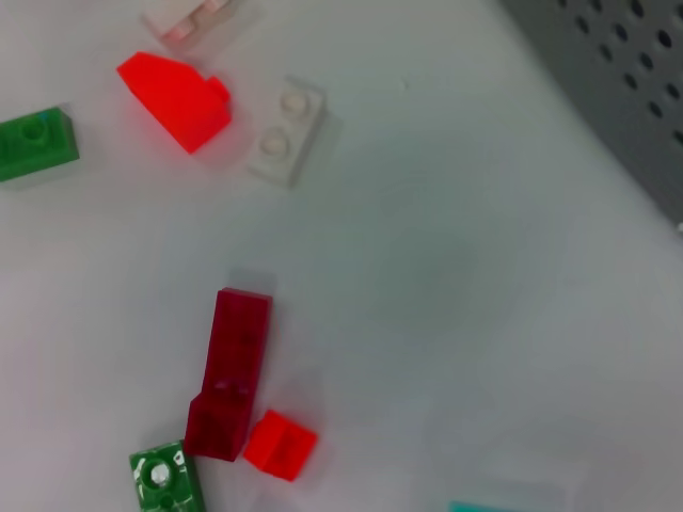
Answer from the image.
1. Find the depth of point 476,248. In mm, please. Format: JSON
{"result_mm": 209}
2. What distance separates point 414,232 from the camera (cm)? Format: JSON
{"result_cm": 21.1}
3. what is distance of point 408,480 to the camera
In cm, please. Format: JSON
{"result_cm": 19.2}
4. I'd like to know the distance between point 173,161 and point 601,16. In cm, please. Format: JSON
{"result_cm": 13.7}
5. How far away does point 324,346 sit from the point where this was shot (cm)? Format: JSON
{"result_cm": 20.3}
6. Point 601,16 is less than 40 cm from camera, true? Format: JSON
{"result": true}
